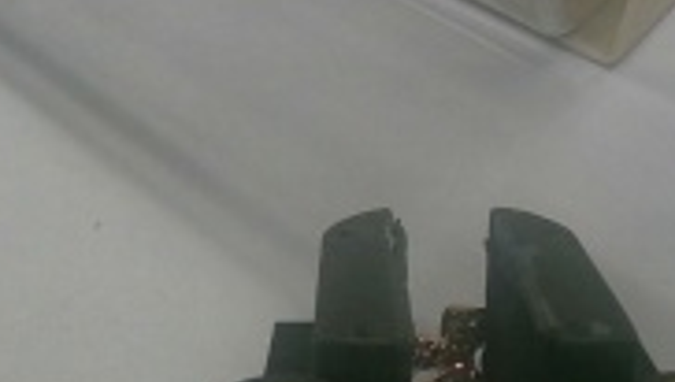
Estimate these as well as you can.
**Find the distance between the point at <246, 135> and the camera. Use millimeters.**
~152 mm

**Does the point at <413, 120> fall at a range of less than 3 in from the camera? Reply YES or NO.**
NO

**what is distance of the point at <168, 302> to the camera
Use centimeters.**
~13.1 cm

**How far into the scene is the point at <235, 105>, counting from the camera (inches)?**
~6.2 in

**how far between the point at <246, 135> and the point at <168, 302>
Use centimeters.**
~3.6 cm

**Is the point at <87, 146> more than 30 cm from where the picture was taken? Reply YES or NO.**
NO

